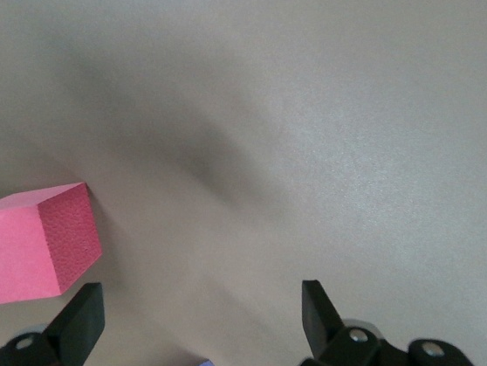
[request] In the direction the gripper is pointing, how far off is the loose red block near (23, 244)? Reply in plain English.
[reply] Measured along the approach axis, the fingertips are short of the loose red block near (23, 244) by 3.9 cm.
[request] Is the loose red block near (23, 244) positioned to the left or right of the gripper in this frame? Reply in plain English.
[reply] The loose red block near (23, 244) is positioned to the gripper's left.
